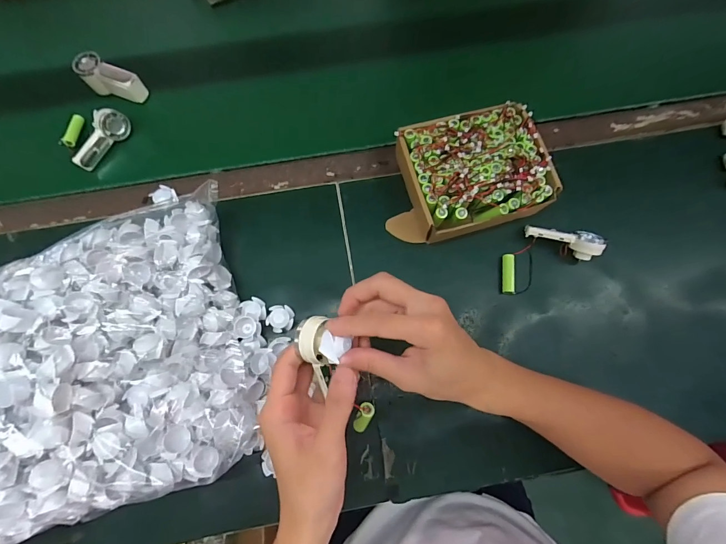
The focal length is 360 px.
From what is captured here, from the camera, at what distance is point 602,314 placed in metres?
0.441

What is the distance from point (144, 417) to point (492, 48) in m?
0.743

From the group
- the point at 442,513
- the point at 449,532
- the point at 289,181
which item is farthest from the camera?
the point at 289,181

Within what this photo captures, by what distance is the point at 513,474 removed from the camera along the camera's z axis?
1.315 ft

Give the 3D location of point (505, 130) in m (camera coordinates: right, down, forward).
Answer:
(0.180, -0.178, 0.447)

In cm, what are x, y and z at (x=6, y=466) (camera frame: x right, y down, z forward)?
(-30.1, 16.5, 30.1)

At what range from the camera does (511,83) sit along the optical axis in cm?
63.6

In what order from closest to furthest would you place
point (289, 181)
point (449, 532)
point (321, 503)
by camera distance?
point (321, 503) < point (449, 532) < point (289, 181)

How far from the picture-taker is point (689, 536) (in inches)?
10.01

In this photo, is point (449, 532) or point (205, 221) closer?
point (449, 532)

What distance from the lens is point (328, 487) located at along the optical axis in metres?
0.256

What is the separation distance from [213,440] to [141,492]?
7.4 cm

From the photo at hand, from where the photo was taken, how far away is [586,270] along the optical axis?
46.4 cm

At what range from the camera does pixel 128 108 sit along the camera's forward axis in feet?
1.743

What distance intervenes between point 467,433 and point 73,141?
662mm

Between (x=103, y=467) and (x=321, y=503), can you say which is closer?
(x=321, y=503)

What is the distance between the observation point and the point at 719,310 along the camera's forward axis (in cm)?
42.2

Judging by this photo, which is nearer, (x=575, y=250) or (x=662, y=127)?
(x=575, y=250)

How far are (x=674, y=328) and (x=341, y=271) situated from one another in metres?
0.416

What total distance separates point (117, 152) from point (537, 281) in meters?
0.619

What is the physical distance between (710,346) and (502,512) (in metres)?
0.316

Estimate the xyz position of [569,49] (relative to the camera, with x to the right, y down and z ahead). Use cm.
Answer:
(35.7, -38.5, 61.3)

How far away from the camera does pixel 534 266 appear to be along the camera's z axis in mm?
461
